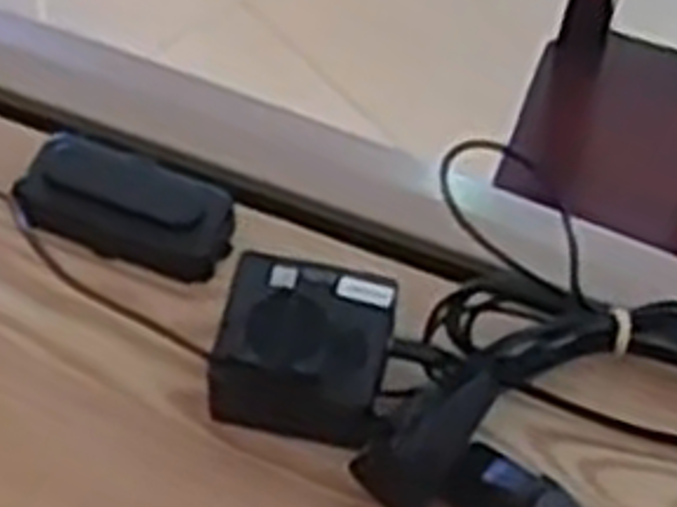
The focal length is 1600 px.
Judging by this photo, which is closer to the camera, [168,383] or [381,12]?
[168,383]

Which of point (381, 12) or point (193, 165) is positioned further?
point (381, 12)

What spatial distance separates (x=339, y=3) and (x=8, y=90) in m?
1.315

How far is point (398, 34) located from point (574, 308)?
4.686 feet

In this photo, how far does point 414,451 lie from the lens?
2.315ft

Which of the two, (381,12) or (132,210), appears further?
(381,12)

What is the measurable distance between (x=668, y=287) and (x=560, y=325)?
0.267 ft

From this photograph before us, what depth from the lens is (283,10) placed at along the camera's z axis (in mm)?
2016

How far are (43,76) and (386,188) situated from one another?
0.194 metres

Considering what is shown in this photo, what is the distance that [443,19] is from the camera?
217.4cm

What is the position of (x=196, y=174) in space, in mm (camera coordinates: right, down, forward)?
(-73, -40, 829)

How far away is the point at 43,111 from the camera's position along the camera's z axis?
2.801ft

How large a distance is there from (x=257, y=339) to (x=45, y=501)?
4.88 inches

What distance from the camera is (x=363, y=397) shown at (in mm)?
715

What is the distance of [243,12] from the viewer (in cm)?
203.7

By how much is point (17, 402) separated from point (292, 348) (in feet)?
0.462

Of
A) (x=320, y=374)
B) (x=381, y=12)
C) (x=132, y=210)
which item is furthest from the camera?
(x=381, y=12)

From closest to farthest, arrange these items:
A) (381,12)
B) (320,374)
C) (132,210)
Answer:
(320,374)
(132,210)
(381,12)

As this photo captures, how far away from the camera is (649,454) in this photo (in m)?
0.745

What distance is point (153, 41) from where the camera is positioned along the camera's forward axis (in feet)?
7.427

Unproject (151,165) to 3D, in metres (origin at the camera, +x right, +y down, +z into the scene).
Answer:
(-0.095, -0.045, 0.820)

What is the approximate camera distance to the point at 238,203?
821 mm

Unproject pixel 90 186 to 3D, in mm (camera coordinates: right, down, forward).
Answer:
(-122, -33, 796)
